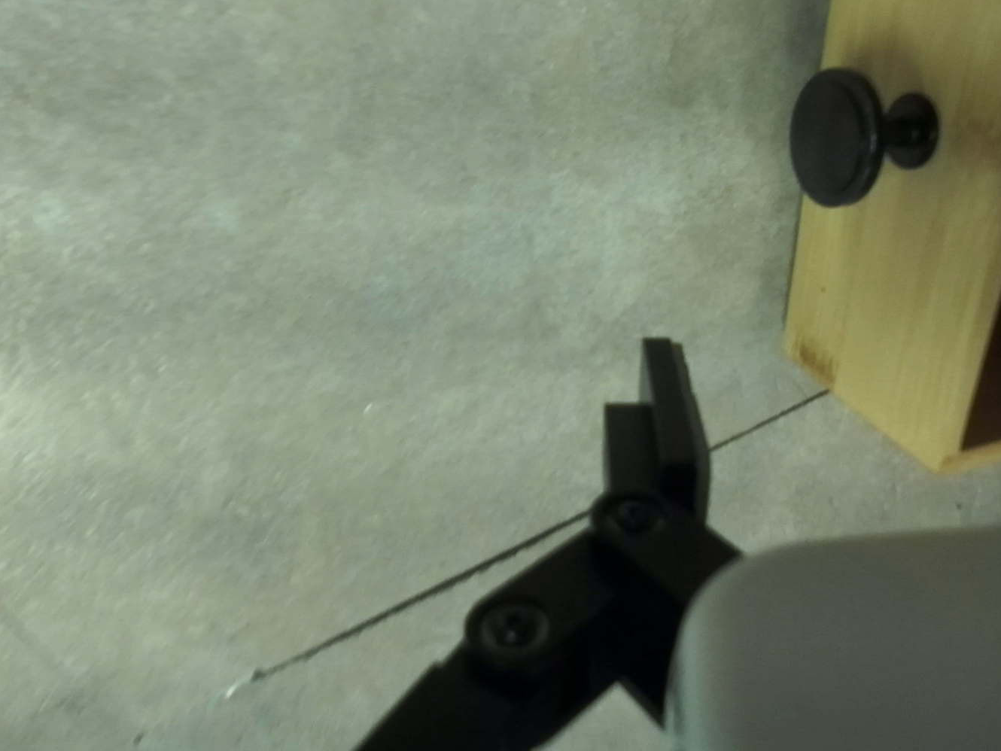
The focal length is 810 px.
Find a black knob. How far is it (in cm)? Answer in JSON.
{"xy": [844, 134], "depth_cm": 17.6}
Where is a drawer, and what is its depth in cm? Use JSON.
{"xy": [979, 278], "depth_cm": 17.7}
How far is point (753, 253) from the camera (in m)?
0.248
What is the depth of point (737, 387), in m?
0.270
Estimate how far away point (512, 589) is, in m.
0.102
